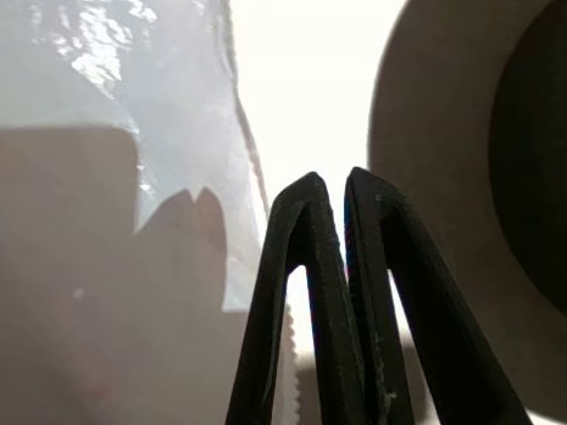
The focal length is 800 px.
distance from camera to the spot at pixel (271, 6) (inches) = 14.7
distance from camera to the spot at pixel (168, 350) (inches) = 11.5
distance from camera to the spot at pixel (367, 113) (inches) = 15.0
